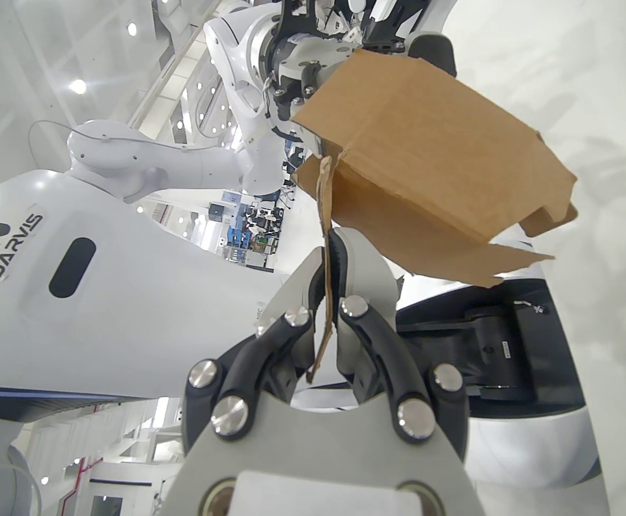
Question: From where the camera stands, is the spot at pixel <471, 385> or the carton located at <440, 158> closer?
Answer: The carton located at <440, 158>

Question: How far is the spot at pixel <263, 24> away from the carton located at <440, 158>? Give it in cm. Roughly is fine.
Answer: 23 cm

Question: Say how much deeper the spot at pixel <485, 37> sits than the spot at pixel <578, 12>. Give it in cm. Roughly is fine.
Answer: 13 cm

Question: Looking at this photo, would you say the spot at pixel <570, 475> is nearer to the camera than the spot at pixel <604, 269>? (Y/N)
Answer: N

